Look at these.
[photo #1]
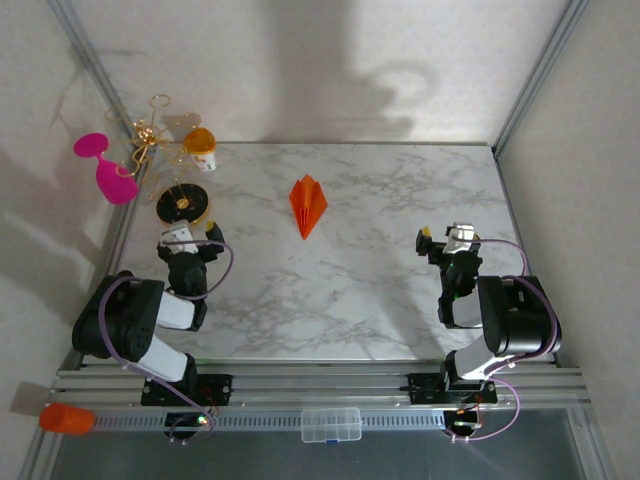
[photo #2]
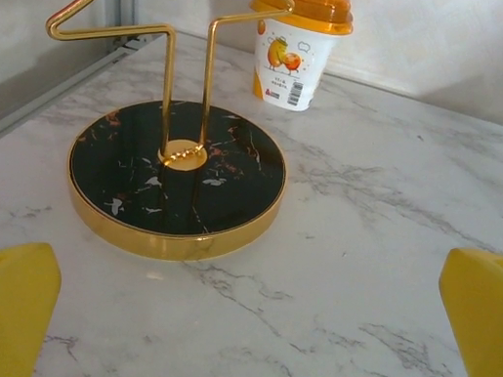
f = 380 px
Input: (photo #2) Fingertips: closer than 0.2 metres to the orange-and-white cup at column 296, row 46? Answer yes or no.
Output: no
